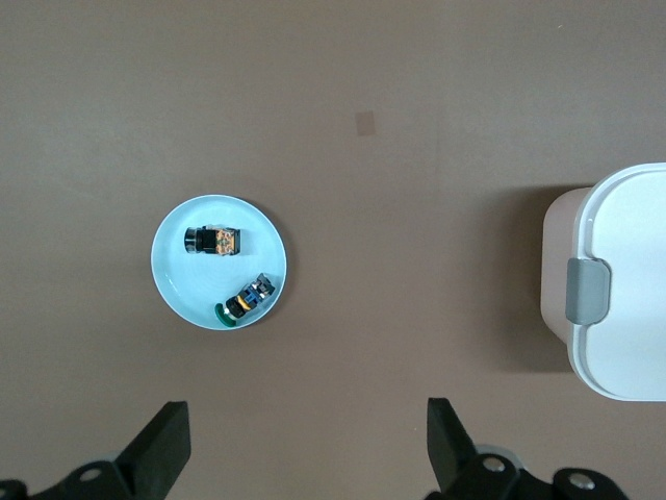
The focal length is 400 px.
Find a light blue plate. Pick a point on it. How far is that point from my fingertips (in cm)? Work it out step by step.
Where the fingertips would meet: at (310, 407), depth ≈ 16.4 cm
Light blue plate: at (193, 281), depth ≈ 56.3 cm
Ahead = object depth - fingertip depth = 56.3 - 16.4 = 39.9 cm
Right of the fingertips ≈ -19.0 cm
Down from the fingertips ≈ -2.4 cm
Distance = sqrt(ahead^2 + right^2 + down^2) = sqrt(39.9^2 + (-19.0)^2 + (-2.4)^2) = 44.3 cm
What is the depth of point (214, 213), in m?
0.545
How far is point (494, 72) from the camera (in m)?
0.502
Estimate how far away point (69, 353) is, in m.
0.590
